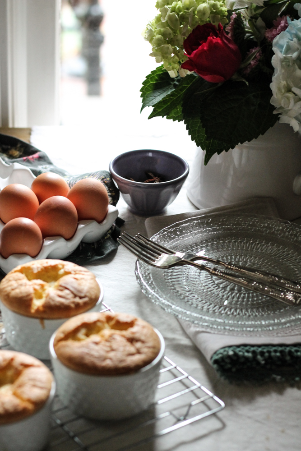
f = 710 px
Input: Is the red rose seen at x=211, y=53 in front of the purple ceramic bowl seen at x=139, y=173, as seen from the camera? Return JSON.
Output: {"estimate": true}
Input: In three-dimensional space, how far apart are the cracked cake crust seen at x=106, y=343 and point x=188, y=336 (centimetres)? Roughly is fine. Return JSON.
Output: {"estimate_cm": 12}
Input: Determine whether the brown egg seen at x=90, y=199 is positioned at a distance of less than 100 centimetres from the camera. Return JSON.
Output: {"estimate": true}
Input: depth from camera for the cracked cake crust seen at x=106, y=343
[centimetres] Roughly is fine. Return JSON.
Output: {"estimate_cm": 57}
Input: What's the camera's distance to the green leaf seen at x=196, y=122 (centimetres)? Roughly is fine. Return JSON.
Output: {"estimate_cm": 78}
